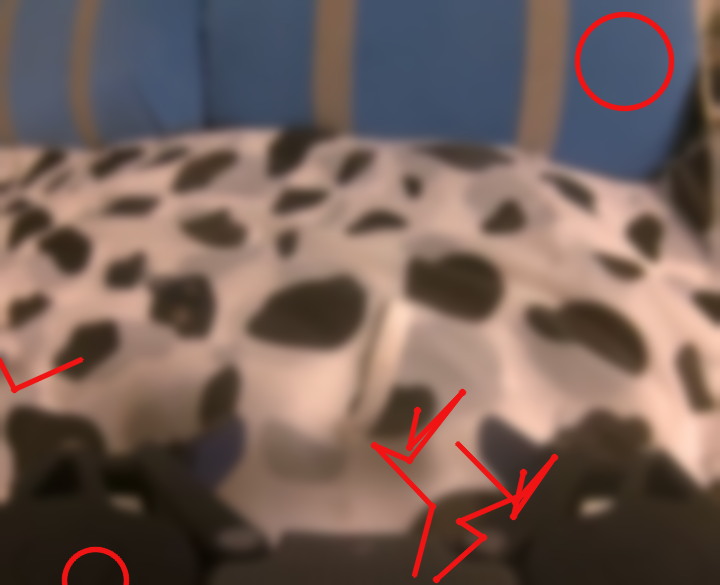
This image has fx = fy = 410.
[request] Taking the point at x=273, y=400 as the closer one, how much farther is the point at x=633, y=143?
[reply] 12.8 cm
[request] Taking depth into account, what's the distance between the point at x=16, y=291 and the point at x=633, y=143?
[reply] 64.2 cm
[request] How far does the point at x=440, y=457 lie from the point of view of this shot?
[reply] 18.8 cm
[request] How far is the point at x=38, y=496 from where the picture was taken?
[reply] 5.8 cm
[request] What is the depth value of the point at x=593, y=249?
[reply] 27.1 cm
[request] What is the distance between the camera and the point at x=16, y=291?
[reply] 30.3 cm
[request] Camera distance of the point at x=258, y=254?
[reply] 32.7 cm
